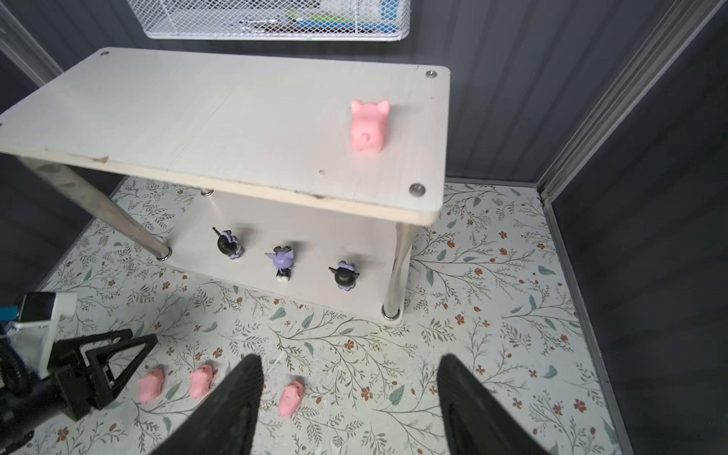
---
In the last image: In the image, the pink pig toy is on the left.
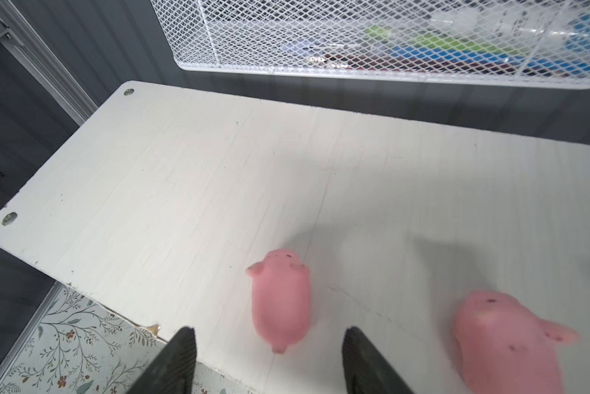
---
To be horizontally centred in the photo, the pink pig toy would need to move left.
